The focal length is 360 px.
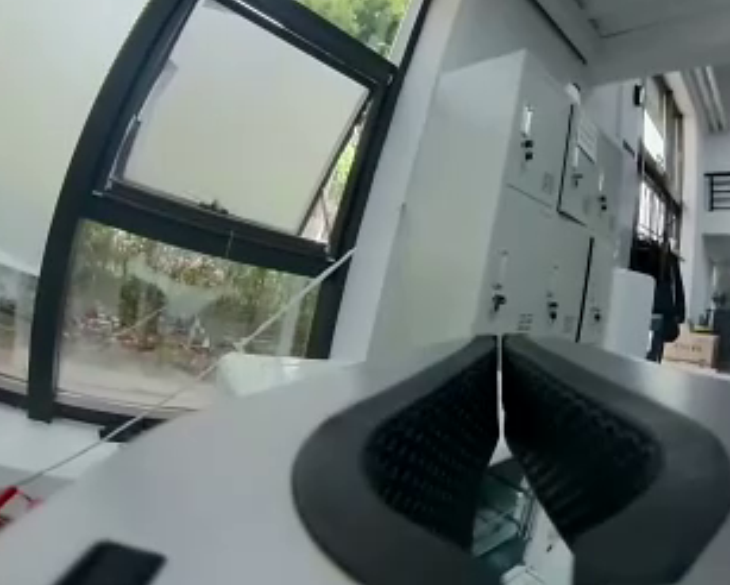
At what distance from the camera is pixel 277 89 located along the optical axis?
1319 millimetres

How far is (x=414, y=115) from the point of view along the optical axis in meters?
1.25

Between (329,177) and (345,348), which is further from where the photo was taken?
(329,177)

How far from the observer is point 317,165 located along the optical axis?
60.19 inches

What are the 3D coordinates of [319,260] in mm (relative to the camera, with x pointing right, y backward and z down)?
(-171, -1430, -117)

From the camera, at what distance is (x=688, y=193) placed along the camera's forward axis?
449.7 centimetres

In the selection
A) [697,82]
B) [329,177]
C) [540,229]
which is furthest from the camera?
[697,82]

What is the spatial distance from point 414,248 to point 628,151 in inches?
99.33

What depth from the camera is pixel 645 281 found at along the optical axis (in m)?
1.49

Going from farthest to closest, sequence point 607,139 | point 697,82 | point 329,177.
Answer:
point 697,82, point 329,177, point 607,139

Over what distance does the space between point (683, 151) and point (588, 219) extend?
20.663 feet

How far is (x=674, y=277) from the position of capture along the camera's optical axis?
235.6 centimetres

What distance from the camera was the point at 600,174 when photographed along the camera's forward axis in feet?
3.81

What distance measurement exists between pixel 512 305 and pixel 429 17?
133.5 cm

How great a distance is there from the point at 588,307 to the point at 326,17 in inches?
63.30

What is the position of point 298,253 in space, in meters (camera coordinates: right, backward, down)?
(-0.244, -1.383, -0.137)

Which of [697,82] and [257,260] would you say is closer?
[257,260]

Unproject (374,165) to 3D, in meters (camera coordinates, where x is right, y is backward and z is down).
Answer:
(0.021, -1.415, -0.502)

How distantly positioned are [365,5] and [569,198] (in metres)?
1.25

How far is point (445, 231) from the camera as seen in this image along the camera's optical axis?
3.350 ft

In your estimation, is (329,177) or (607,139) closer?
(607,139)

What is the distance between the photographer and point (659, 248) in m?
2.36

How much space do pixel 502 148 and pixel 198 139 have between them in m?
1.09
